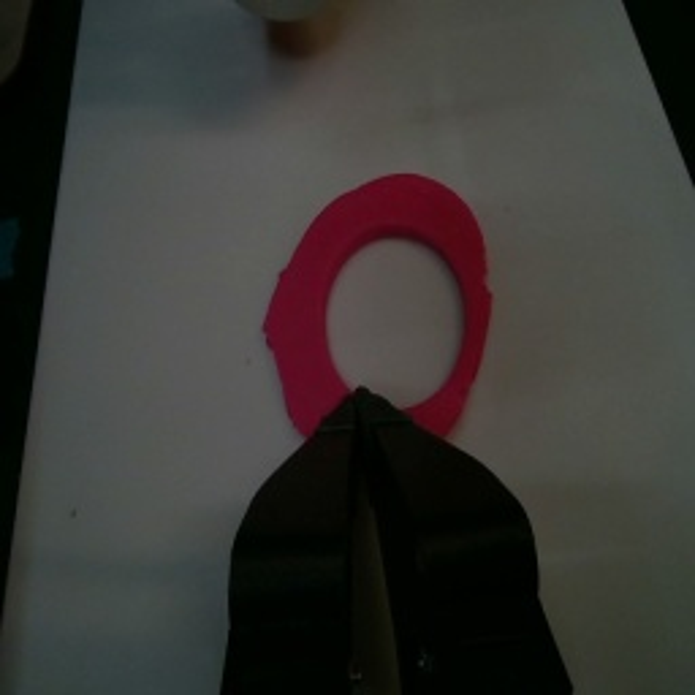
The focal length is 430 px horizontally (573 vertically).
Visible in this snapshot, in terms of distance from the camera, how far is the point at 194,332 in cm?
15.9

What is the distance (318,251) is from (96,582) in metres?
0.11

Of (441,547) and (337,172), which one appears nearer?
(441,547)

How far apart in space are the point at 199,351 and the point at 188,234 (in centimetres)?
3.9

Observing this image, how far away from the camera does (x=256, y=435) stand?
14.7 cm

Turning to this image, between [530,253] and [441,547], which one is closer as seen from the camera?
[441,547]

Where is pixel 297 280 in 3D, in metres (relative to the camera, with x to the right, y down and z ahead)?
(-0.020, -0.020, 0.159)

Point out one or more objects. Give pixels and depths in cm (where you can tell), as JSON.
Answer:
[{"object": "red dough ring", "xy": [386, 302]}, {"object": "white cutting board", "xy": [153, 302], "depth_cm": 16.3}]

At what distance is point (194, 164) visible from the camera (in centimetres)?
17.9

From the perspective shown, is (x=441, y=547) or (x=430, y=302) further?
(x=430, y=302)

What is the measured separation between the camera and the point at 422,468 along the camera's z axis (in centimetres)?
9.2

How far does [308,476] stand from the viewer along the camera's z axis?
0.09 metres

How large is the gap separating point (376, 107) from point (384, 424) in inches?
4.48

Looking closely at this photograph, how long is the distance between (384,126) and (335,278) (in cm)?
5.7

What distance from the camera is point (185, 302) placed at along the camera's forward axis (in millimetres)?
162

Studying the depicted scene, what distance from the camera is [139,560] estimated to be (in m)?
0.14

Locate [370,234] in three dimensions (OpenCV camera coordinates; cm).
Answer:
(0.8, -3.4, 16.2)

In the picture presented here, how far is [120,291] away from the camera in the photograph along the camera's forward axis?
165 mm
